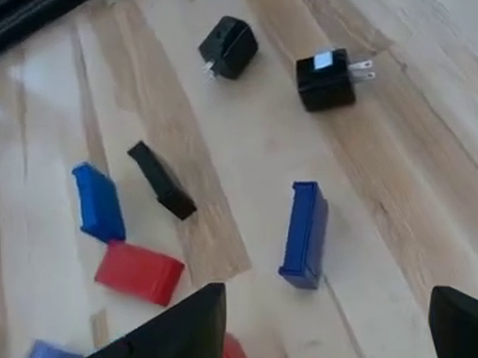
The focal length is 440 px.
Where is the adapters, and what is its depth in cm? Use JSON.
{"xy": [326, 82], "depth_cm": 31.3}
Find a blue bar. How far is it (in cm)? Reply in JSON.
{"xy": [304, 233], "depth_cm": 26.7}
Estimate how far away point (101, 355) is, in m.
0.068
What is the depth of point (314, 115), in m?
0.341
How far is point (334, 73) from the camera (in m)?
0.311
